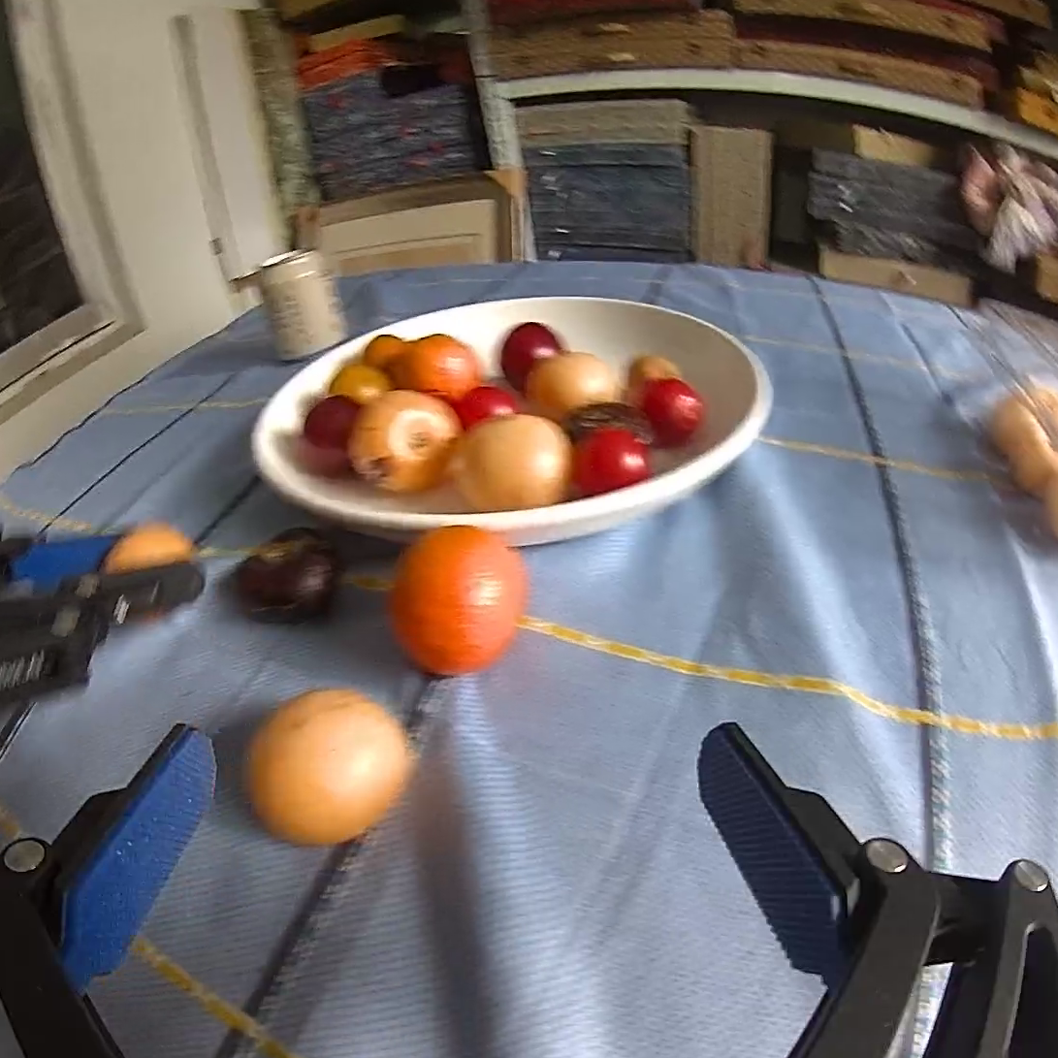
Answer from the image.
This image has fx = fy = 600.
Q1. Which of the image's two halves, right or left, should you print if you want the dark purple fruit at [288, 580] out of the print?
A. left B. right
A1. B

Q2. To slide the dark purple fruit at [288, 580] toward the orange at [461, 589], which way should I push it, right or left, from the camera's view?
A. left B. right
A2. B

